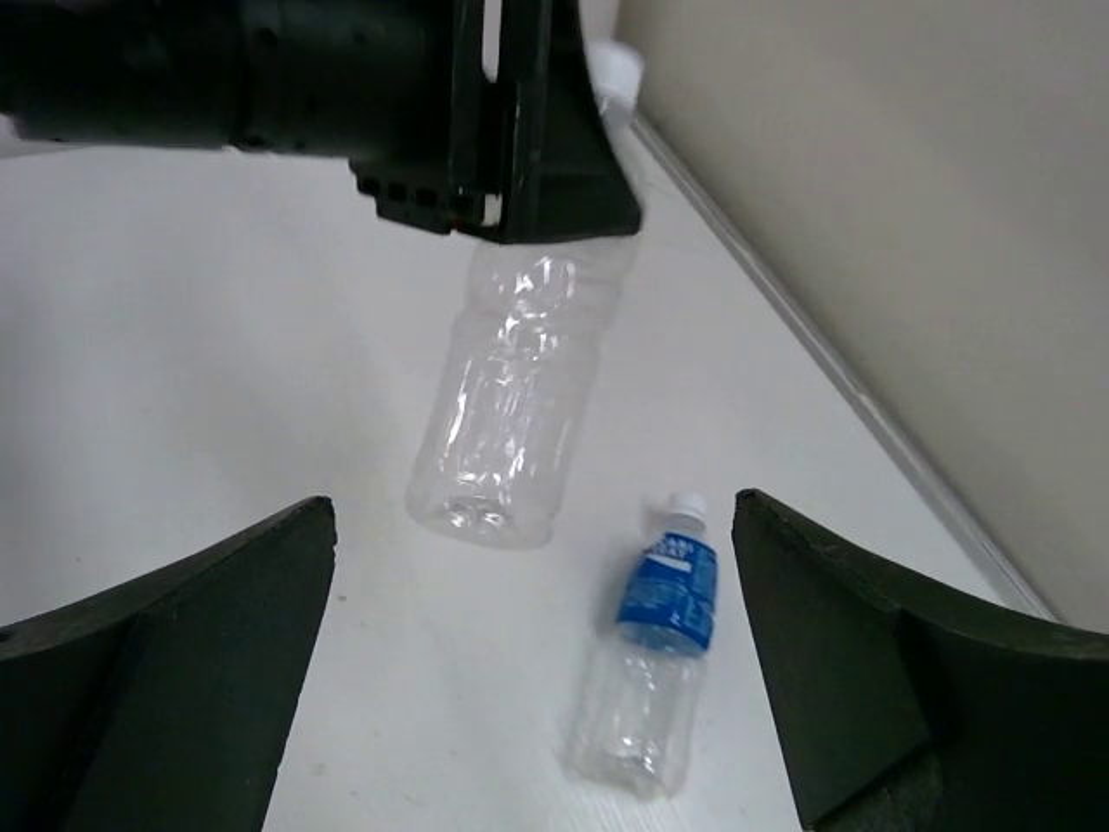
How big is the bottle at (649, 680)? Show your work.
Physical span ≈ 20.9 cm
Edge pixels: (619, 785), (702, 497)
Span in pixels = √((702 − 619)² + (785 − 497)²) = 300 px
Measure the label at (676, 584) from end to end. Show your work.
Physical span ≈ 6.4 cm
Edge pixels: (664, 626), (691, 540)
Span in pixels = √((691 − 664)² + (626 − 540)²) = 90 px
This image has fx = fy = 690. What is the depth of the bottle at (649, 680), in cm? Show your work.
Depth = focal length × physical span / span in pixels = 690 × 20.9 / 300 = 48.1 cm
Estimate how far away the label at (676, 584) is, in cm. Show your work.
Depth = focal length × physical span / span in pixels = 690 × 6.4 / 90 = 49.1 cm
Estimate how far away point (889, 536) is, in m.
0.588
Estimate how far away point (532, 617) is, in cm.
49.6
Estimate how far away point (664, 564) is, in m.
0.474
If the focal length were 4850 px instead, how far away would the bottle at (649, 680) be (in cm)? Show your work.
Depth = focal length × physical span / span in pixels = 4850 × 20.9 / 300 = 337.9 cm
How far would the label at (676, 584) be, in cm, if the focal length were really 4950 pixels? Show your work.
Depth = focal length × physical span / span in pixels = 4950 × 6.4 / 90 = 352.0 cm
